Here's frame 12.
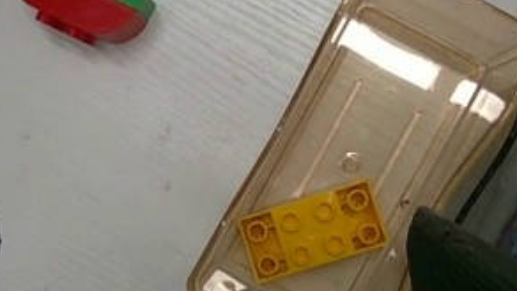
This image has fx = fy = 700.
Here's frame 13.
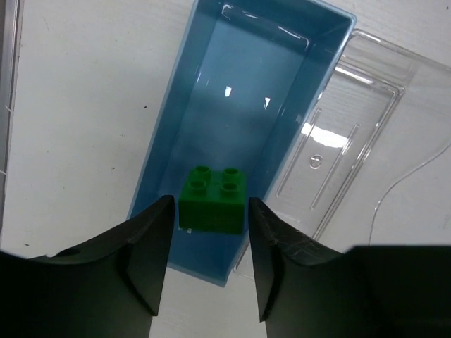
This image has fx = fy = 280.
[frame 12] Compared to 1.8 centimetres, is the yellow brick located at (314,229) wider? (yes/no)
yes
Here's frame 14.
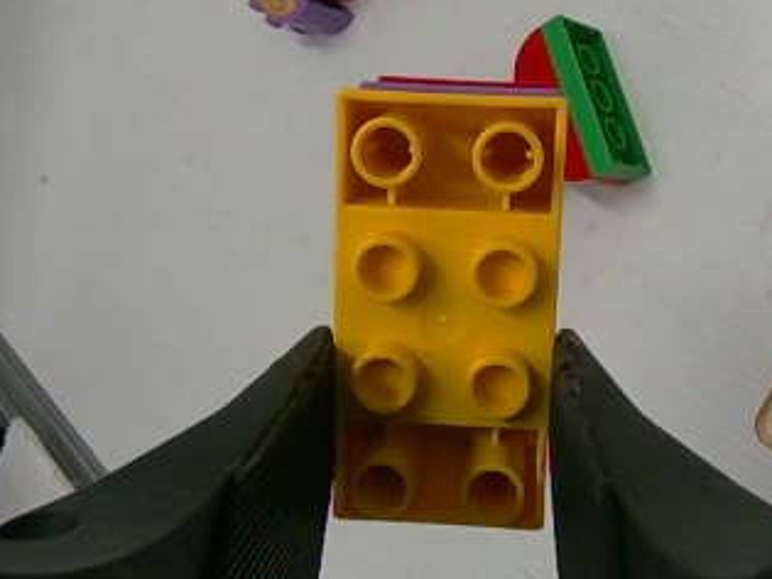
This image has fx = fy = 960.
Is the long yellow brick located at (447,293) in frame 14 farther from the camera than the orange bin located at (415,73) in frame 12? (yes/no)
no
